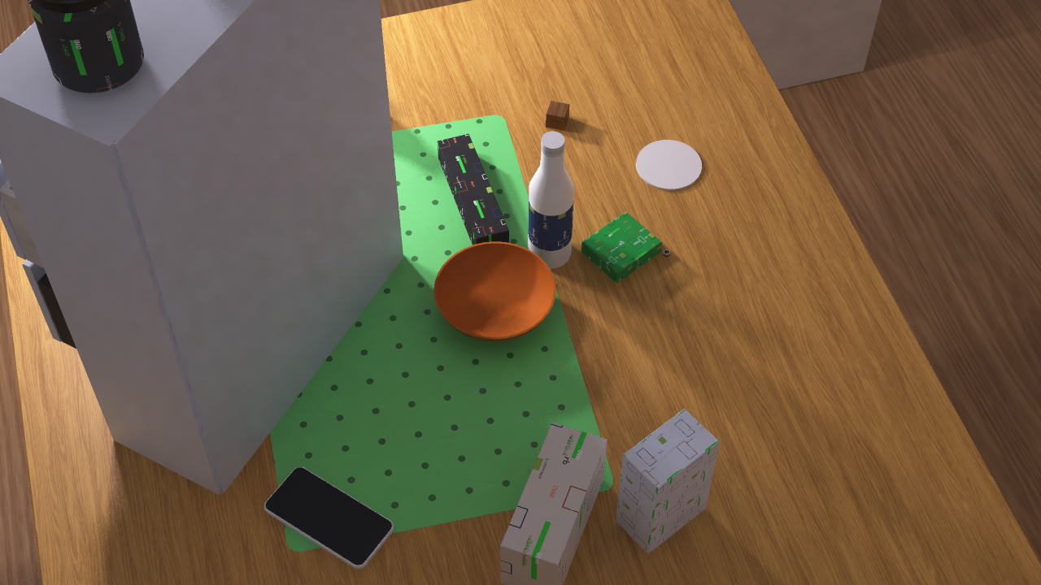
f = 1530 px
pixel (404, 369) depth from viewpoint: 2.0 metres
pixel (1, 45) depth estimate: 3.4 metres
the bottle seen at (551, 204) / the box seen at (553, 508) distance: 0.4 metres
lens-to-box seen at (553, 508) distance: 1.8 metres
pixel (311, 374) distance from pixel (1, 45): 1.8 metres
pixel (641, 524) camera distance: 1.8 metres
